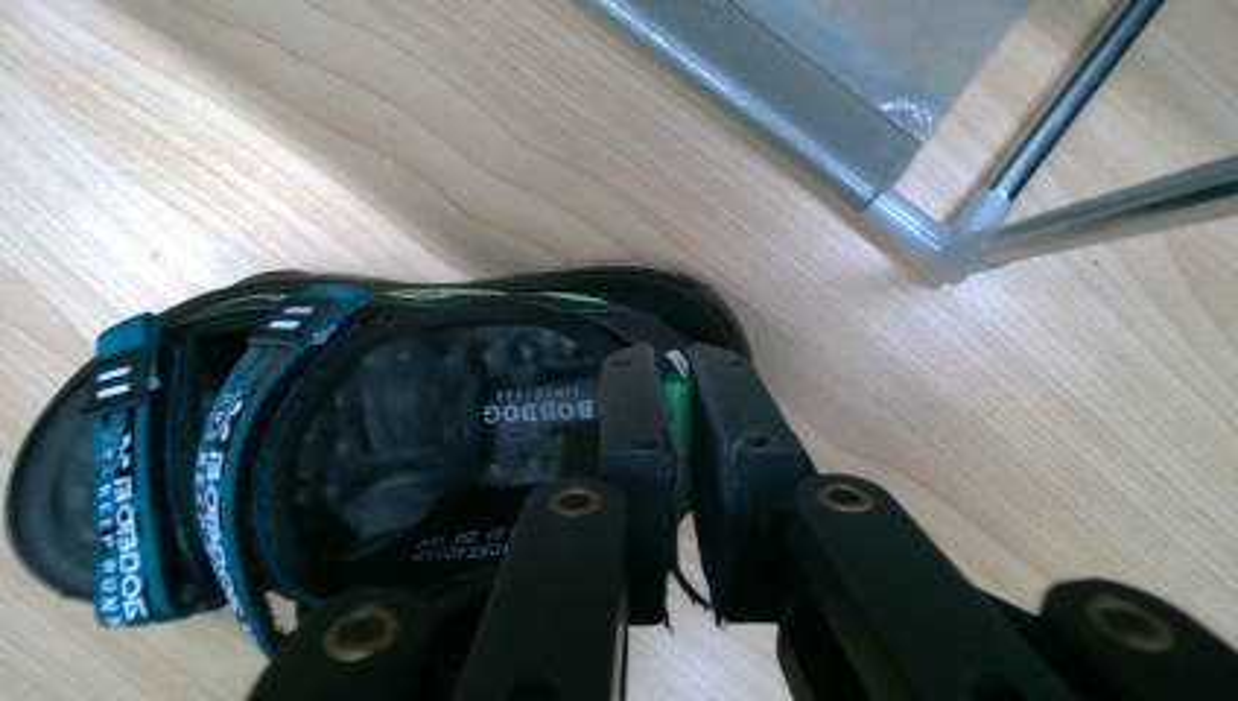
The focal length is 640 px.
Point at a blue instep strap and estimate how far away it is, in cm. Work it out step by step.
Pixel: (135, 585)
Edges: (115, 327), (139, 624)
Apparent size = sqrt((139 - 115)**2 + (624 - 327)**2) = 298 px
Actual size ~ 6.3 cm
Distance from the camera = focal length * actual size / apparent size = 640 * 6.3 / 298 = 13.5 cm
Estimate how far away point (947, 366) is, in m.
0.191
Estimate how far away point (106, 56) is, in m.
0.190
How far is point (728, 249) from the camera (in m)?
0.190
